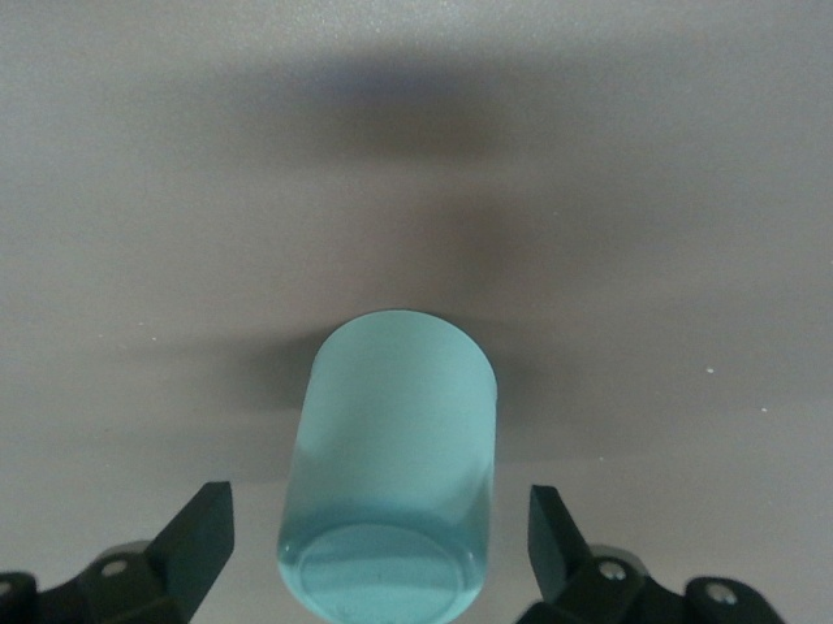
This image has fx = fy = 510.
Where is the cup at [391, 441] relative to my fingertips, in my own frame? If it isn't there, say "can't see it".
0.3 cm right, 2.8 cm up, 2.3 cm back.

